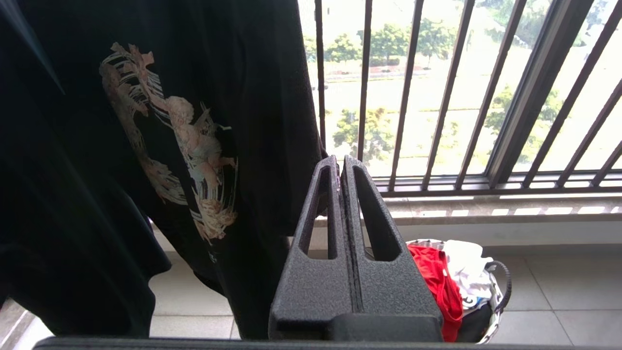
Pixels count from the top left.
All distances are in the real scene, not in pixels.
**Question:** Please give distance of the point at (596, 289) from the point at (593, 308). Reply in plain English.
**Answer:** The vector from the point at (596, 289) to the point at (593, 308) has a length of 0.09 m.

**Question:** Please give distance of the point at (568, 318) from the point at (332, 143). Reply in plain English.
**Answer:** The vector from the point at (568, 318) to the point at (332, 143) has a length of 1.10 m.

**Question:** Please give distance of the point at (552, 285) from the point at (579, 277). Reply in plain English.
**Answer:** The vector from the point at (552, 285) to the point at (579, 277) has a length of 0.12 m.

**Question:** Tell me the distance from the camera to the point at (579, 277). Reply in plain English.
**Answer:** The estimated depth of the point at (579, 277) from the camera is 1.28 m.

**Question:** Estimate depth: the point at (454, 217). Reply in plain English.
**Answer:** Seen from the camera, the point at (454, 217) lies at a depth of 1.21 m.

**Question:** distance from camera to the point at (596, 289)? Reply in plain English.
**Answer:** The camera is separated from the point at (596, 289) by 1.24 m.

